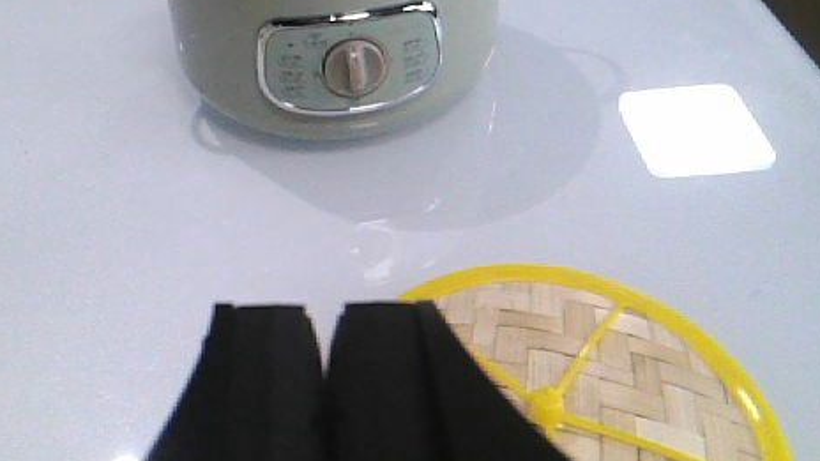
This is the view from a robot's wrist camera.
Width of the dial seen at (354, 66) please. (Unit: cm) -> 3.9
